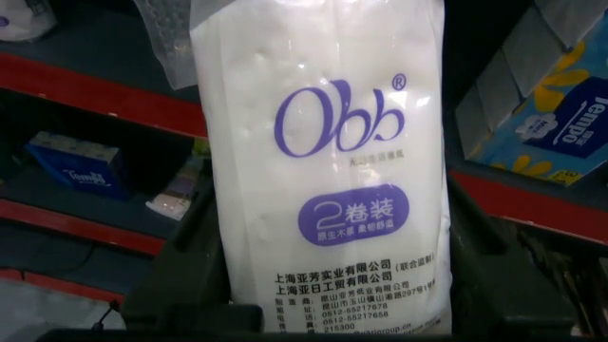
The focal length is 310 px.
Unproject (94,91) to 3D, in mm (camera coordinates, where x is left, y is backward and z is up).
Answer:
(245, -348, 93)

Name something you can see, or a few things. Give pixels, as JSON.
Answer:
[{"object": "white two-roll paper pack", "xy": [327, 171]}]

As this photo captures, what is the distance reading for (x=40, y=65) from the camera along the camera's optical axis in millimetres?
344

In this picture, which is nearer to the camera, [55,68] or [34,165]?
[55,68]

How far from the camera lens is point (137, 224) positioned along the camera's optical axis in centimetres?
68.1

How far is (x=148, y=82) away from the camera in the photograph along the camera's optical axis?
0.35 meters

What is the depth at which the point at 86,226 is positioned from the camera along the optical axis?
671 millimetres

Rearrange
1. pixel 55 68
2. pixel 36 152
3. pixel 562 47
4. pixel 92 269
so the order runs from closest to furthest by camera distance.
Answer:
pixel 562 47, pixel 55 68, pixel 36 152, pixel 92 269

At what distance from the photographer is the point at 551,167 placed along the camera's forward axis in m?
0.36

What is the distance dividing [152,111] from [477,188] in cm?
39.0

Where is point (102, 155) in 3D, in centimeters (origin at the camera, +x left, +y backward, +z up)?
(40.8, -60.5, 3.3)

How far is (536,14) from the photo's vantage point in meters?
0.31

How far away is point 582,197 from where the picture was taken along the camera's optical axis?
0.38 m

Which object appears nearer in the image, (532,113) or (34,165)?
(532,113)

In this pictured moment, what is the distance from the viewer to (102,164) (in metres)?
0.61

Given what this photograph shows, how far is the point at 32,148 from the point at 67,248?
502mm

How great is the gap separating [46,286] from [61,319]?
11.5cm

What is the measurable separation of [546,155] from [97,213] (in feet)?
2.68
